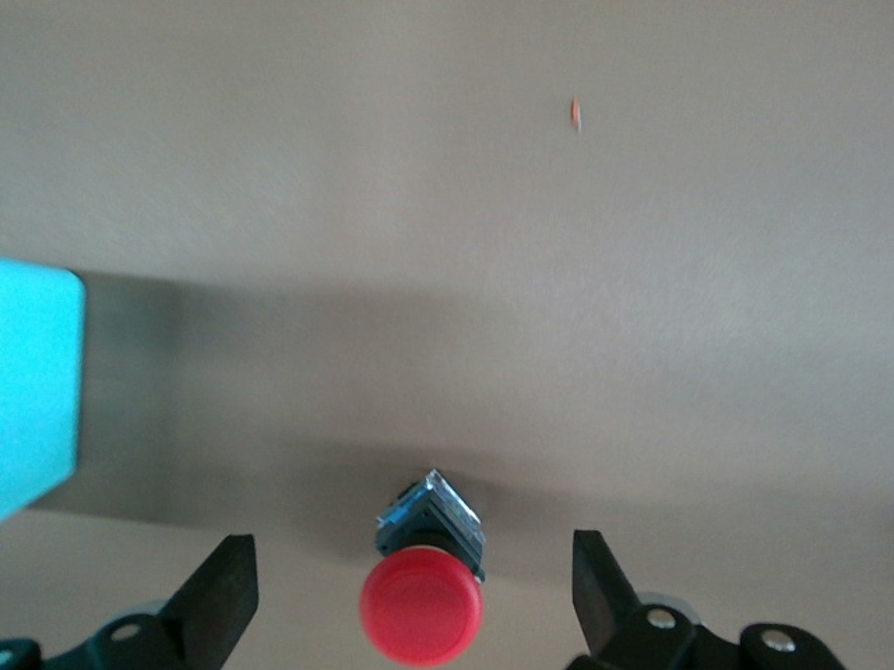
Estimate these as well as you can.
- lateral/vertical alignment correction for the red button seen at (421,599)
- Approximately 0.1 cm to the right and 1.9 cm down.
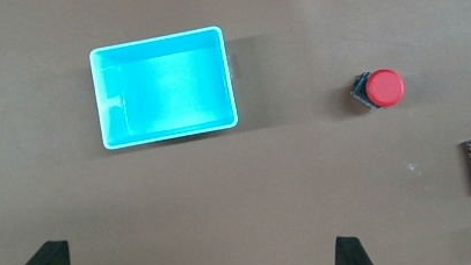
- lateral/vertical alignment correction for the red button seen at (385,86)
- Approximately 16.7 cm to the right and 2.9 cm up.
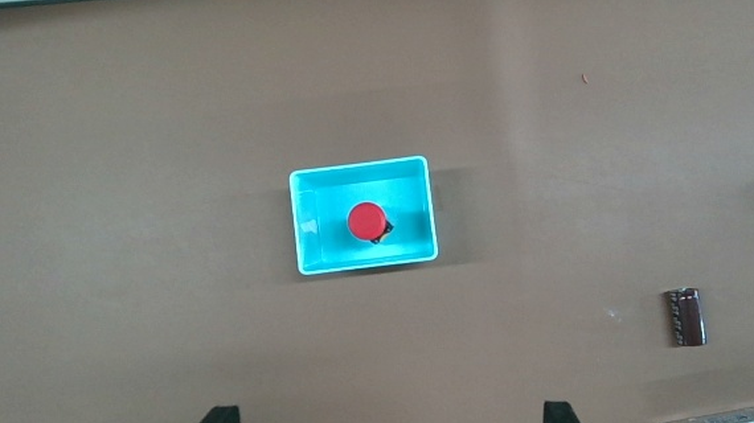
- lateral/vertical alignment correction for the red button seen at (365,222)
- Approximately 5.3 cm to the left and 3.1 cm up.
